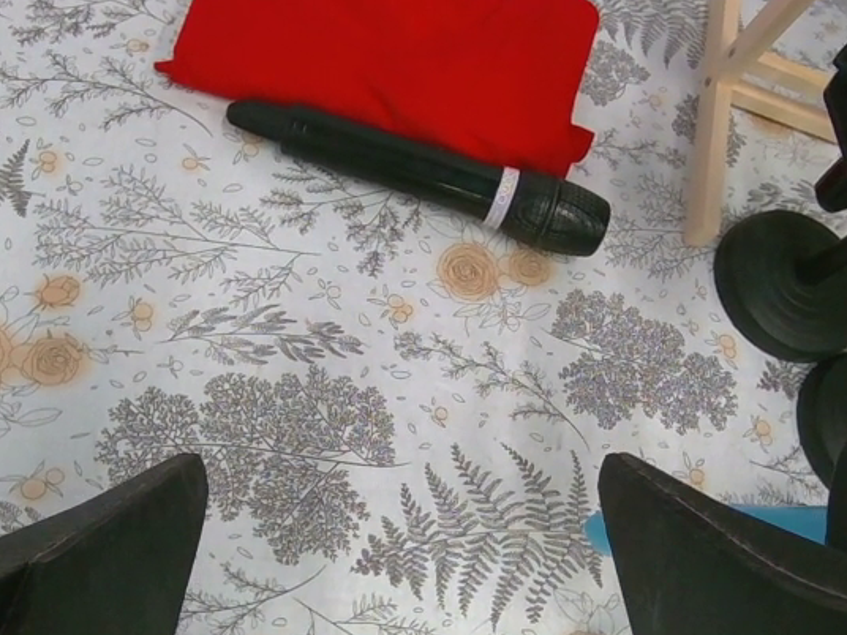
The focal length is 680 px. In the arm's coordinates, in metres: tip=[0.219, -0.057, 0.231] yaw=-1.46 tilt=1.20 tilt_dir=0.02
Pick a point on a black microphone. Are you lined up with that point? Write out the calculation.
Black microphone: at (550, 214)
Spot straight below the gripper: (319, 540)
Offset right in the picture: about 0.122 m
Offset up in the picture: about 0.185 m
Picture right, in the arm's axes = (cos(yaw), sin(yaw)) = (cos(-1.46), sin(-1.46)) = (0.111, -0.994)
Picture up, in the arm's axes = (-sin(yaw), cos(yaw)) = (0.994, 0.111)
Move = offset right * picture right + offset up * picture up = 0.122 * (0.111, -0.994) + 0.185 * (0.994, 0.111) = (0.197, -0.101) m
New position = tip + move = (0.219, -0.057) + (0.197, -0.101) = (0.416, -0.158) m
Distance to move = sqrt(0.197^2 + (-0.101)^2) = 0.221 m
Lined up (within 0.02 m)? 0.221 >= 0.02, so no
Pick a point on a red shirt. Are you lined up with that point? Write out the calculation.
Red shirt: at (449, 67)
Spot straight below the gripper: (319, 540)
Offset right in the picture: about 0.065 m
Offset up in the picture: about 0.288 m
Picture right, in the arm's axes = (cos(yaw), sin(yaw)) = (cos(-1.46), sin(-1.46)) = (0.111, -0.994)
Picture up, in the arm's axes = (-sin(yaw), cos(yaw)) = (0.994, 0.111)
Move = offset right * picture right + offset up * picture up = 0.065 * (0.111, -0.994) + 0.288 * (0.994, 0.111) = (0.293, -0.033) m
New position = tip + move = (0.219, -0.057) + (0.293, -0.033) = (0.512, -0.090) m
Distance to move = sqrt(0.293^2 + (-0.033)^2) = 0.295 m
Lined up (within 0.02 m)? 0.295 >= 0.02, so no
